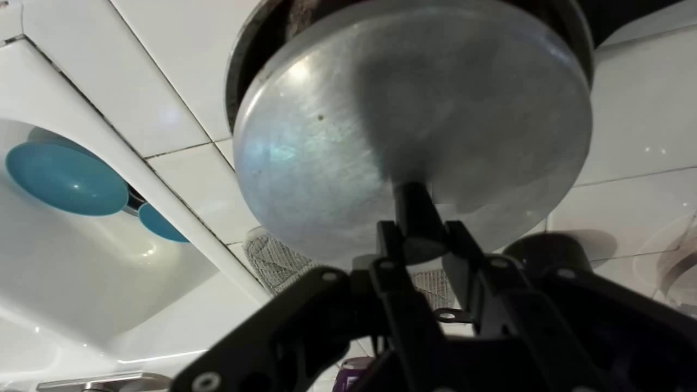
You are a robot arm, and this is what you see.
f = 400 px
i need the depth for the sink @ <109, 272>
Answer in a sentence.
It's about 0.683 meters away.
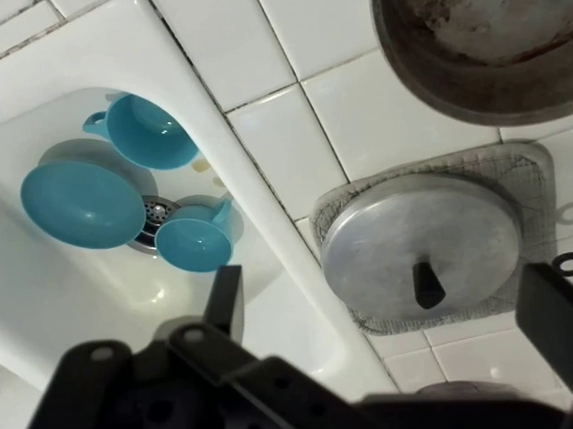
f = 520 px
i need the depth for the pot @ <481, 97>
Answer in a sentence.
It's about 0.296 meters away.
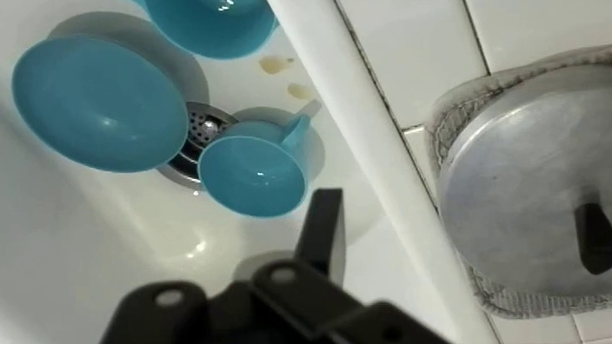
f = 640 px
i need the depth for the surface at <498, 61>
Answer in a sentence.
It's about 0.304 meters away.
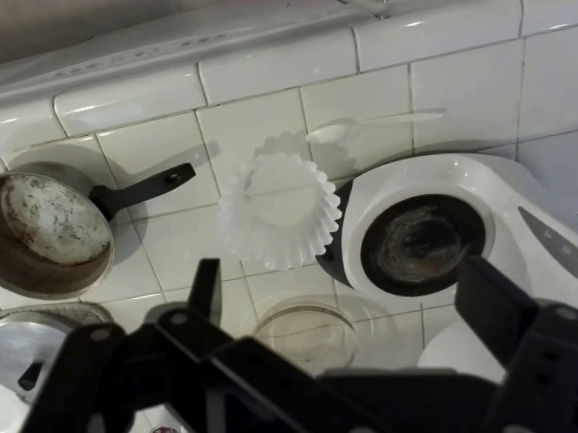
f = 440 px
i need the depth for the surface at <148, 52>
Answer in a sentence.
It's about 0.537 meters away.
